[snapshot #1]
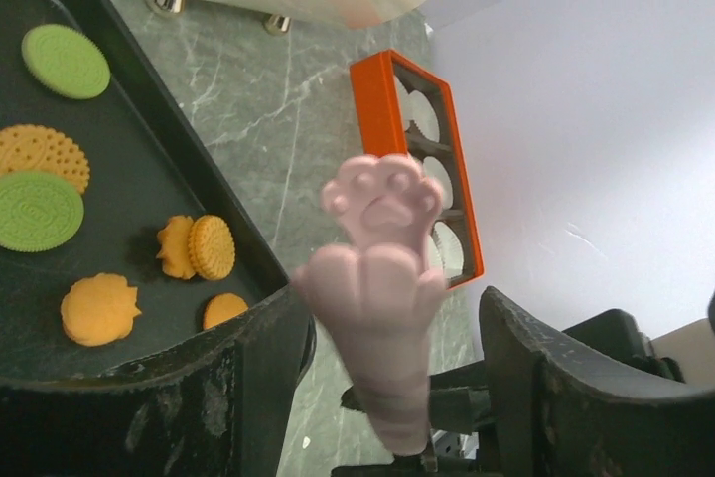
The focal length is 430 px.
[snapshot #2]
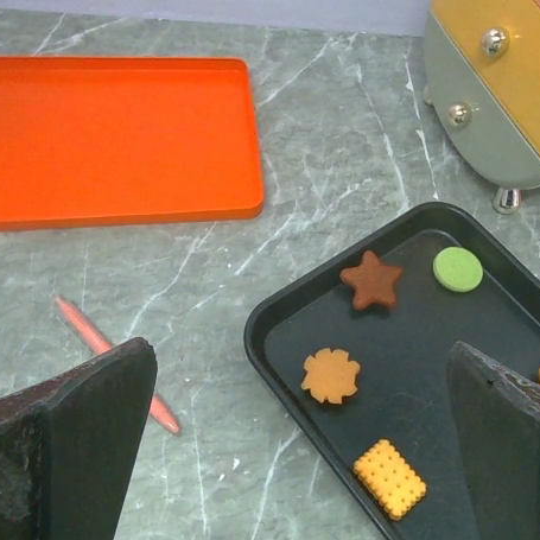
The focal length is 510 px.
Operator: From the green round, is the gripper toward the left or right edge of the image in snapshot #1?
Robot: right
